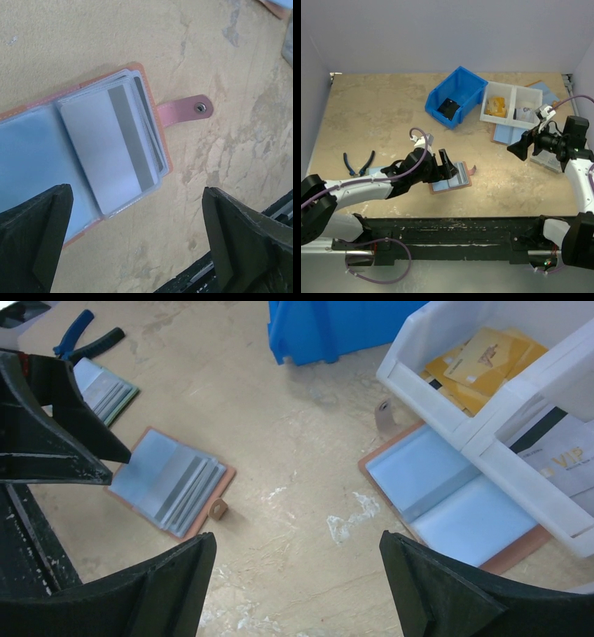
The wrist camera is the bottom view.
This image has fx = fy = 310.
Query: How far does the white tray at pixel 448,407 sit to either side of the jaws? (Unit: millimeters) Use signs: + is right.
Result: 138
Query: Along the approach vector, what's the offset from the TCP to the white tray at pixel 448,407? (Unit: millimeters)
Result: 154
